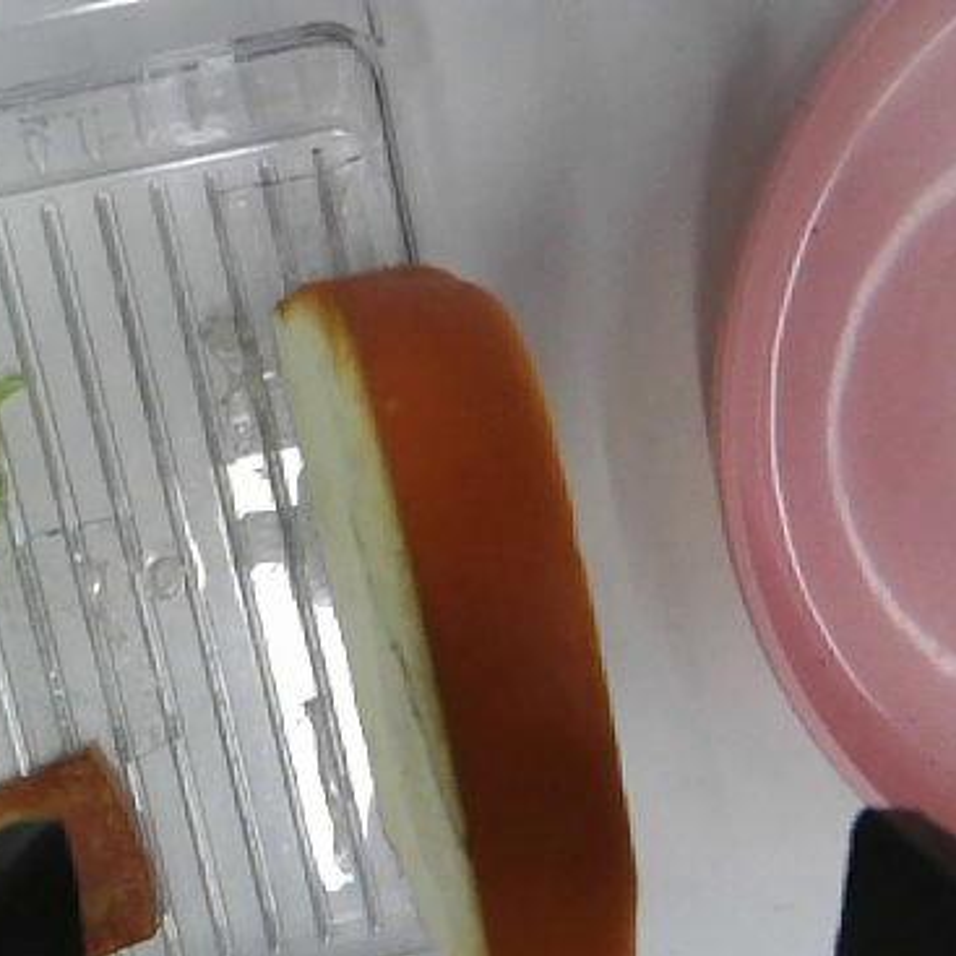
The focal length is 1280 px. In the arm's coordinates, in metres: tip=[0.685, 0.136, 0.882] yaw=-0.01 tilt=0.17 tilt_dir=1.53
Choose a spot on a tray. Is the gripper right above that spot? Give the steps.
Tray: pixel (105, 183)
Spot straight below the gripper: (451, 838)
Offset right in the picture ≈ -0.069 m
Offset up in the picture ≈ 0.079 m
Picture right, in the arm's axes = (cos(yaw), sin(yaw)) = (cos(-0.01), sin(-0.01)) = (1.000, -0.010)
Picture up, in the arm's axes = (-sin(yaw), cos(yaw)) = (0.010, 1.000)
Move = offset right × picture right + offset up × picture up = -0.069 × (1.000, -0.010) + 0.079 × (0.010, 1.000) = (-0.068, 0.080) m
Target = tip + move = (0.685, 0.136) + (-0.068, 0.080) = (0.617, 0.216) m
Distance to move = √((-0.068)² + 0.080²) = 0.105 m
Lined up (within 0.02 m)? 0.105 ≥ 0.02, so no
